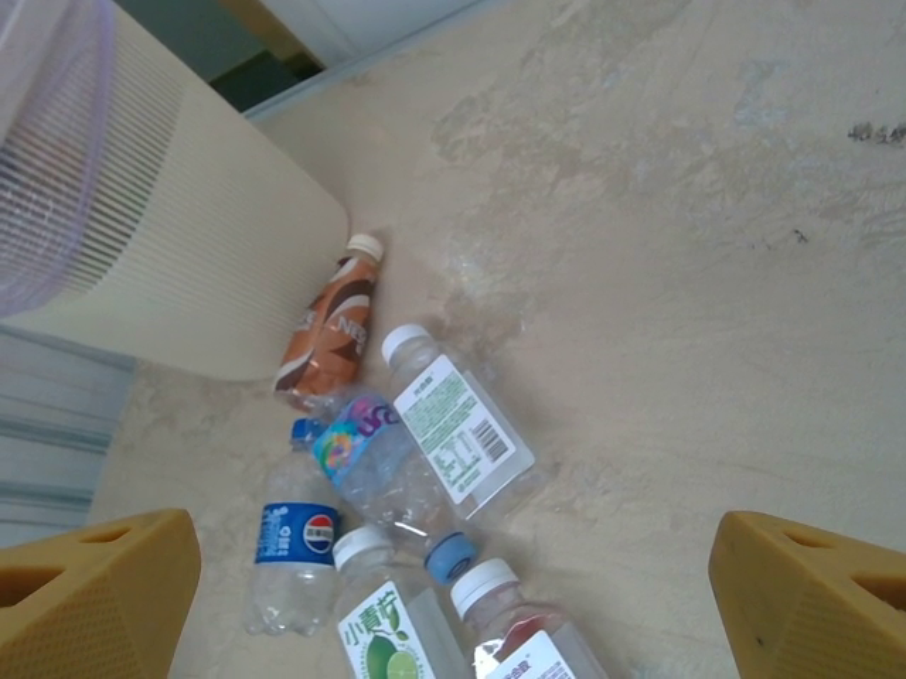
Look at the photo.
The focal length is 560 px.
In a photo editor, should I drag the red-label bottle seen at (531, 644) right or left to bring it horizontally closer to the blue-label bottle seen at (299, 543)?
Options: right | left
-> left
Does dragging the bin seen at (186, 255) rightward take it away from the middle of the image?
Options: yes | no
-> no
Turning the picture 90 degrees clockwise into portrait, which half would hold the blue-label bottle seen at (299, 543), the bottom or top?
Options: top | bottom
-> top
Taking x as the pixel column, increasing rightward, which object would argmax over x return: the orange-brown bottle seen at (329, 330) or the red-label bottle seen at (531, 644)?
Options: the red-label bottle | the orange-brown bottle
-> the red-label bottle
Does a rightward nudge carry the bin seen at (186, 255) away from the centre or toward the centre of the image?
Options: toward the centre | away from the centre
-> toward the centre
